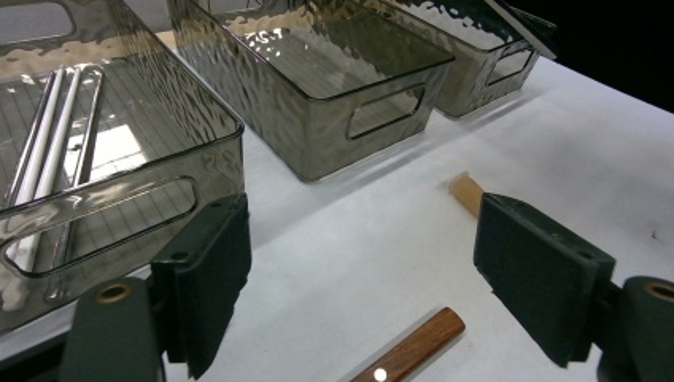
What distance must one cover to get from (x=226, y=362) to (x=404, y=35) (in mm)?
300

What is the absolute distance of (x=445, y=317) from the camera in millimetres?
201

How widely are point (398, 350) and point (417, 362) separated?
11 millimetres

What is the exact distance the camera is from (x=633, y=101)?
0.458 meters

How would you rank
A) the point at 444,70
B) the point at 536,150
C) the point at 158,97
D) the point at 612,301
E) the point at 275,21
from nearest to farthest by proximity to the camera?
the point at 612,301 → the point at 444,70 → the point at 158,97 → the point at 536,150 → the point at 275,21

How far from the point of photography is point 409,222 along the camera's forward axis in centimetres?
26.0

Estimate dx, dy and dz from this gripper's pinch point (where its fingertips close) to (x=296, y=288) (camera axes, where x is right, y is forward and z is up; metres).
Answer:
(-0.034, 0.098, -0.052)

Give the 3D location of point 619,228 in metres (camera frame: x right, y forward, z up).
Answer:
(0.235, 0.285, -0.031)

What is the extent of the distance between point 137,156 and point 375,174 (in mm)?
189

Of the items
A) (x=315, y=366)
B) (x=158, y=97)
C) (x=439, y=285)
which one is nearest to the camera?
(x=315, y=366)

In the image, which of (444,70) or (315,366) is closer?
(315,366)

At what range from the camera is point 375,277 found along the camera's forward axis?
0.733 feet

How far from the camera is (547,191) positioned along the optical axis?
305mm

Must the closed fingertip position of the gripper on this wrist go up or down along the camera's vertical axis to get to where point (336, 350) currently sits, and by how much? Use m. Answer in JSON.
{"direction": "down", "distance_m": 0.080}

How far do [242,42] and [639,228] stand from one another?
358mm

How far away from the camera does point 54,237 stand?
207 mm

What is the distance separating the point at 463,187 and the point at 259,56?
184 mm

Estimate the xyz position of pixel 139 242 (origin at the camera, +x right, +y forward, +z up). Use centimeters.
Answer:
(-10.9, 18.9, -2.8)

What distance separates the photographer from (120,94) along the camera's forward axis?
0.316m

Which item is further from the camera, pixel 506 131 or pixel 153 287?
pixel 506 131

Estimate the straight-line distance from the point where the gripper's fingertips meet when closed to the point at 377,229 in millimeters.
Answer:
140

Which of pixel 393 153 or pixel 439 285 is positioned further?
pixel 393 153

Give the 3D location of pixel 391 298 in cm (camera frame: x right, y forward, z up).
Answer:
(3.4, 21.5, -6.7)

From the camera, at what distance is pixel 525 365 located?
0.646 ft

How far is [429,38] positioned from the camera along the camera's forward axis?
34.2cm

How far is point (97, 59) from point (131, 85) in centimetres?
6.0

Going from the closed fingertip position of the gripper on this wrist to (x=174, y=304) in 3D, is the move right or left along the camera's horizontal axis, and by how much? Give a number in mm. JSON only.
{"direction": "left", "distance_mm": 41}
